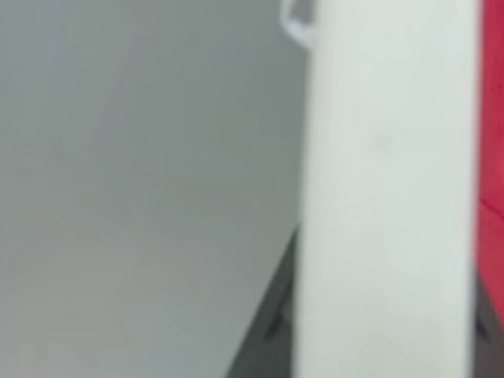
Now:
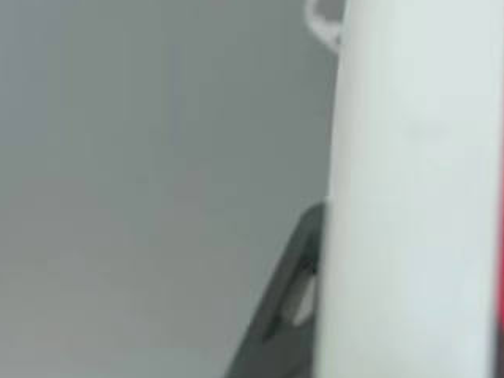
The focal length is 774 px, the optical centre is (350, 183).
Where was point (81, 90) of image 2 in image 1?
[79, 95]
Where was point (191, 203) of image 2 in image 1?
[193, 203]
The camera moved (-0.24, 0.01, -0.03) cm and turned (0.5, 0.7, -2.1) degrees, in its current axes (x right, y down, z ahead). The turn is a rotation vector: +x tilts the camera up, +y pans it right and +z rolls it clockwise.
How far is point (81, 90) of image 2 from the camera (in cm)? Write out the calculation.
In image 1: (79, 95)
Lens distortion: small
Without the rotation = (79, 95) rotated by (-0.5, -0.7, 2.1) degrees = (72, 91)
Disparity in x = 72 - 81 = -9 px, too small to triangulate
Depth by eye ≈ 21.0 cm
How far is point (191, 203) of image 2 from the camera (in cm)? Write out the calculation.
In image 1: (193, 203)
Lens distortion: small
Without the rotation = (193, 203) rotated by (-0.5, -0.7, 2.1) degrees = (182, 204)
Disparity in x = 182 - 191 = -9 px, too small to triangulate
Depth by eye ≈ 22.2 cm
